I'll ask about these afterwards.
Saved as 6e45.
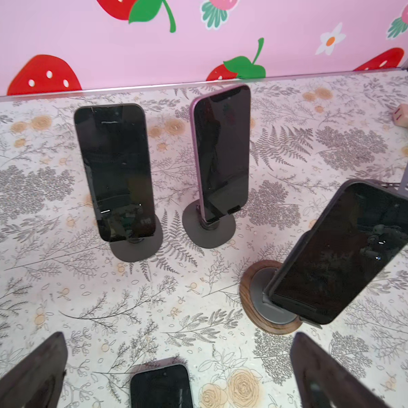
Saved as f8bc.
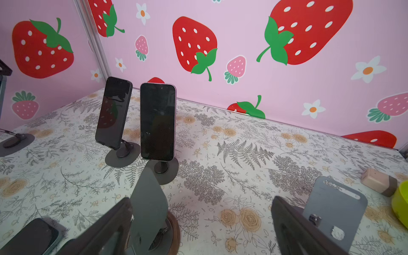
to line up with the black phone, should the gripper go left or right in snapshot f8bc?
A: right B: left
B: left
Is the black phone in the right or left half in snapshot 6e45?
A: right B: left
B: left
